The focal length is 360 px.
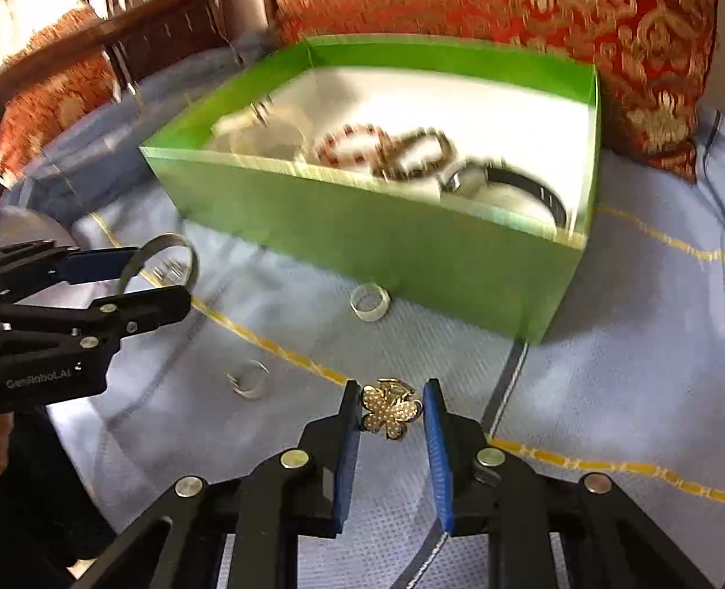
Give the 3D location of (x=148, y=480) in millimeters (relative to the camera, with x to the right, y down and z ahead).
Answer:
(-111, 92, 137)

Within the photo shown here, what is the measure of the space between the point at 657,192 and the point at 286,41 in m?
0.394

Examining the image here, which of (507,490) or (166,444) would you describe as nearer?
(507,490)

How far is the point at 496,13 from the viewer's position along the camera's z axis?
0.615ft

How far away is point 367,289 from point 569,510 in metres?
0.145

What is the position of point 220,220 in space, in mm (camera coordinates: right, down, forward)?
(-97, -50, 222)

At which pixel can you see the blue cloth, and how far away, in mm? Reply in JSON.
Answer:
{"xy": [659, 364], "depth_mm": 125}

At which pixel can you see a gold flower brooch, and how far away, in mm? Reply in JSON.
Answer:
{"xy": [391, 413], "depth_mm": 117}

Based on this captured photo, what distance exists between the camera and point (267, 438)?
147mm

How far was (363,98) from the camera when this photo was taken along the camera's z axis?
1.013ft

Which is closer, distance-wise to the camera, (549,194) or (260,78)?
(549,194)

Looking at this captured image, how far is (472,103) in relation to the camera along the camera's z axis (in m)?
0.257

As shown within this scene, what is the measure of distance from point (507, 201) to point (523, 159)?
0.050m

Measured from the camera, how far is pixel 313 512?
2.56 inches

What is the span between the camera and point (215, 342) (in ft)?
0.601

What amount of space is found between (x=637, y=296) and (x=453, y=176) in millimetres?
123

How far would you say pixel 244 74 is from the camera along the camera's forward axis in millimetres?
248

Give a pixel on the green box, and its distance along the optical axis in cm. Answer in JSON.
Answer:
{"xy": [376, 231], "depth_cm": 14.6}

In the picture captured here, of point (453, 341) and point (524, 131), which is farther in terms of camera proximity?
point (524, 131)

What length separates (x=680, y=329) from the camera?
13.1cm
